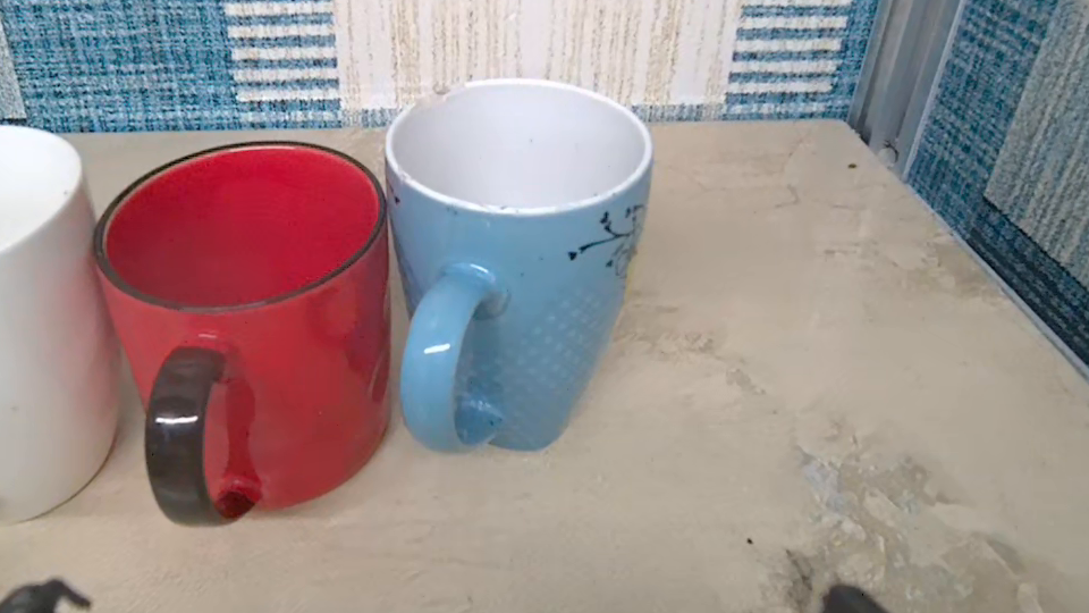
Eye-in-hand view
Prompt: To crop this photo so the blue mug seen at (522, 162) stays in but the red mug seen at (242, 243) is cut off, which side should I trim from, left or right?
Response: left

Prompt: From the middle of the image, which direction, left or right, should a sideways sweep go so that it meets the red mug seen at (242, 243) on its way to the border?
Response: left

